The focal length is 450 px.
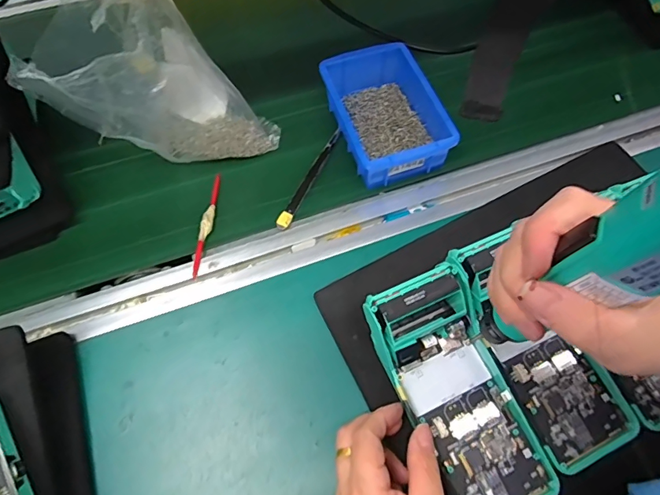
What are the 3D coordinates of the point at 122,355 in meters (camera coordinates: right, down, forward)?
(-0.174, 0.089, 0.391)

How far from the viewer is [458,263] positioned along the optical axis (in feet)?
1.111

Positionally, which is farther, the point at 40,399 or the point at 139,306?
the point at 139,306

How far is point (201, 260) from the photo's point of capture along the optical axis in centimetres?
41.9

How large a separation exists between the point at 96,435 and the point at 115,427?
0.55 inches

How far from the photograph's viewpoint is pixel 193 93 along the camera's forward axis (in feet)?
1.509

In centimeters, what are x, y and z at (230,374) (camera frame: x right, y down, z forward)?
(-8.0, 10.2, 37.7)

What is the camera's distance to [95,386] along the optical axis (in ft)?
1.250

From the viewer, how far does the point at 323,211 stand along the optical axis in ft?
1.446

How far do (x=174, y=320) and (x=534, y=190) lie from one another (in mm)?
345

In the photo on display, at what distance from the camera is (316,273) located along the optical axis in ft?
1.344

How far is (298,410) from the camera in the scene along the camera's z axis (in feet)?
1.205

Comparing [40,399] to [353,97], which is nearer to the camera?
[40,399]

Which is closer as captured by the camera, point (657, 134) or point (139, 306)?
point (139, 306)

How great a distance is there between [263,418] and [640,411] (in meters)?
0.282

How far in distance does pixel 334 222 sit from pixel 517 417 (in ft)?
0.733

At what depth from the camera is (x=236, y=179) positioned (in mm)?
458

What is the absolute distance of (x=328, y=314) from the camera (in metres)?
0.389

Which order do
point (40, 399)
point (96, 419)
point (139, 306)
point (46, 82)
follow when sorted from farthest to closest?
1. point (139, 306)
2. point (96, 419)
3. point (40, 399)
4. point (46, 82)

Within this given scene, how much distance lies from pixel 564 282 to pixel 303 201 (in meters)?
0.287

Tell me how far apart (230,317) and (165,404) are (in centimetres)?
8.2

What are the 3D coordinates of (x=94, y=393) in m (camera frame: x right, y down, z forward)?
(-0.190, 0.116, 0.379)

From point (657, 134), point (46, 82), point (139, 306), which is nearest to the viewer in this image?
point (46, 82)
